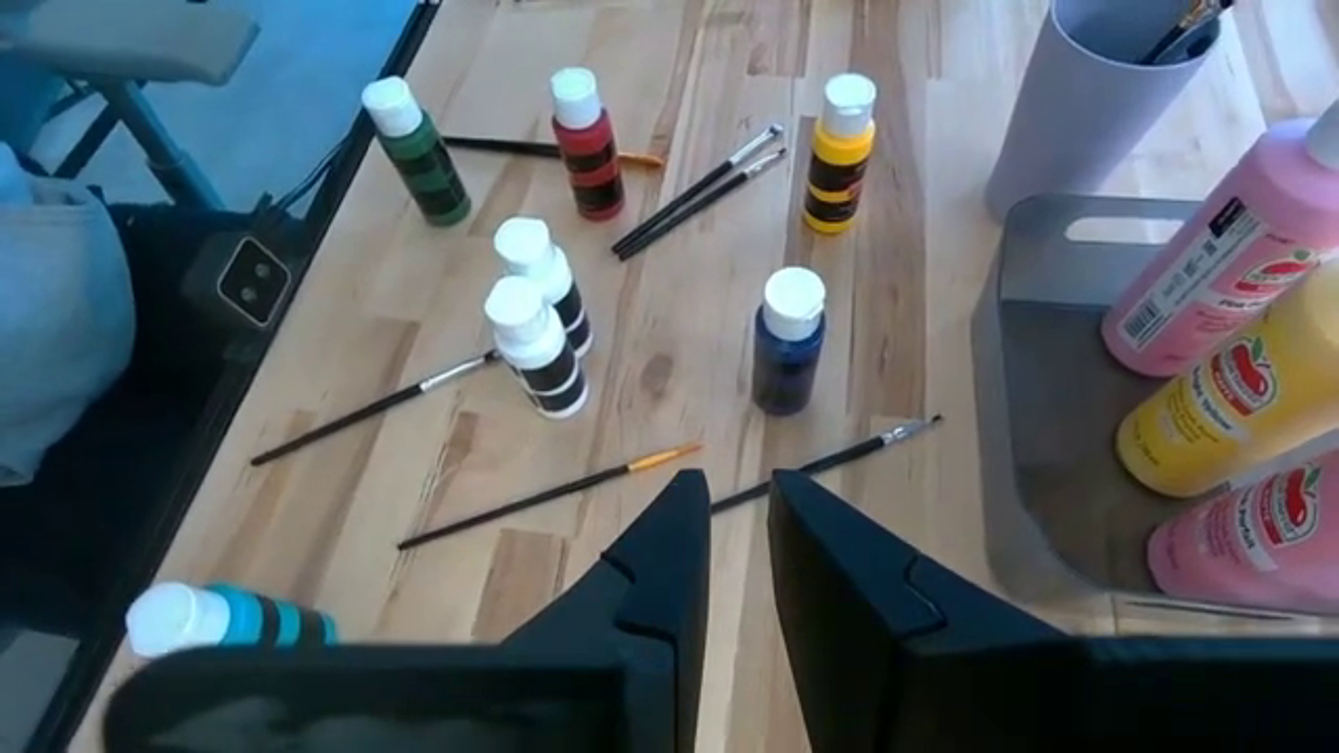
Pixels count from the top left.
Relative to the camera, the small white-capped bottle located at (x=532, y=344) sits at a depth of 32 cm.
The small white-capped bottle located at (x=532, y=344) is approximately 3 cm in width.
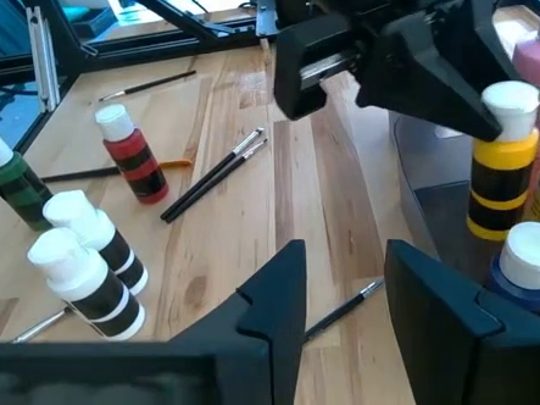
Relative to the camera, the red bottle located at (x=126, y=144) sits at a depth of 34 cm.
The red bottle located at (x=126, y=144) is approximately 3 cm in width.
